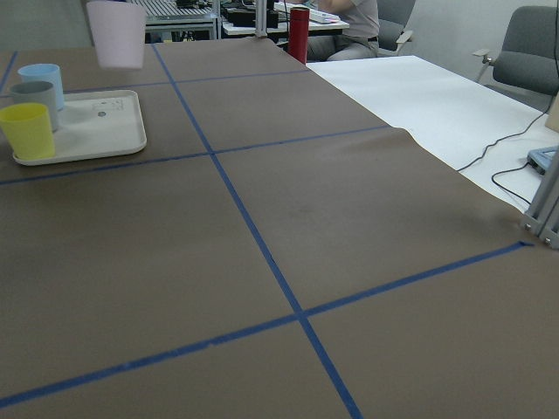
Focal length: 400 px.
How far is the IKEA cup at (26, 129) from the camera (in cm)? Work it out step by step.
True size: about 9.8 cm
Opposite edges: (21, 103), (32, 159)
Apparent size = sqrt((32 - 21)^2 + (159 - 103)^2) = 57 px
Depth = focal length * true size / apparent size = 400 * 9.8 / 57 = 68.8 cm
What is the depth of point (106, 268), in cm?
49.8
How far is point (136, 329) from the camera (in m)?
0.427
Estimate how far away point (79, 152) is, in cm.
72.9
